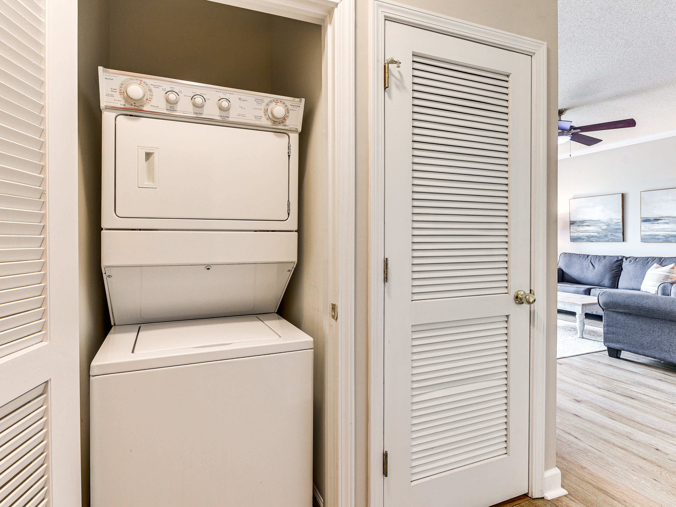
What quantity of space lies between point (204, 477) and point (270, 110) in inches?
49.3

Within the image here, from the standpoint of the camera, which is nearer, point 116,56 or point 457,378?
point 457,378

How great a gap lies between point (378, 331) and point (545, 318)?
30.8 inches

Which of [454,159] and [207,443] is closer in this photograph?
[207,443]

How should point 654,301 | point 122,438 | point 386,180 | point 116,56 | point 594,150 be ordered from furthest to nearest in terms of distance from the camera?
point 594,150 > point 654,301 > point 116,56 > point 386,180 > point 122,438

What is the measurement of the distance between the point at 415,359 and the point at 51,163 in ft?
4.03

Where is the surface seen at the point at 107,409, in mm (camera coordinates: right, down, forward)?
(-646, 435, 1094)

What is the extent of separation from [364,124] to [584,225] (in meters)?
5.92

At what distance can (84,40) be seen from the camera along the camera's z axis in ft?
4.17

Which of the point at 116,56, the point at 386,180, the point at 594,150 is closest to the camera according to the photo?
the point at 386,180

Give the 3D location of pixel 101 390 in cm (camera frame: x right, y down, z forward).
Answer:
(-66, 38, 109)

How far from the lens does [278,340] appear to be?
1.34 metres

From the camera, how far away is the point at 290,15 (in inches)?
52.4

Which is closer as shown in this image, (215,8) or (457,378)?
(457,378)

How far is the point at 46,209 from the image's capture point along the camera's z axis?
2.90 feet

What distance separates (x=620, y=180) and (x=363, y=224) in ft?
18.6

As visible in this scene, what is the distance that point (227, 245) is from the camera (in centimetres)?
142

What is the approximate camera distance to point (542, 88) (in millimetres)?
1594

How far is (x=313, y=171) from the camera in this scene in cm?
156

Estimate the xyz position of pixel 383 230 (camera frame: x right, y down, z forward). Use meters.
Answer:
(0.16, -0.08, 1.34)

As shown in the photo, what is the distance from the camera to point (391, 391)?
1378 millimetres

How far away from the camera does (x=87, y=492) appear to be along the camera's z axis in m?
1.26

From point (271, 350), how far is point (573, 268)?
5.87m
